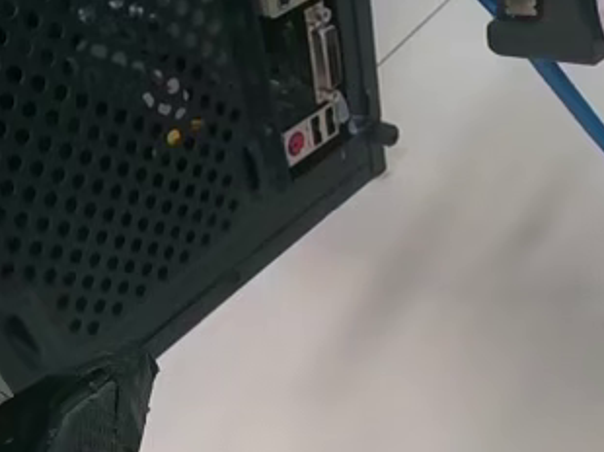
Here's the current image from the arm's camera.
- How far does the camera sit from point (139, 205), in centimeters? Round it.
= 25
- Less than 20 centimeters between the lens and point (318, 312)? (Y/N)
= N.
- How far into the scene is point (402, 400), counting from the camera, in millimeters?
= 245
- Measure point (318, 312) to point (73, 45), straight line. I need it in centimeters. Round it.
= 13
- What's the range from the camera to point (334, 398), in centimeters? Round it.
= 25
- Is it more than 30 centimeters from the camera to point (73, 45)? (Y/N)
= N.
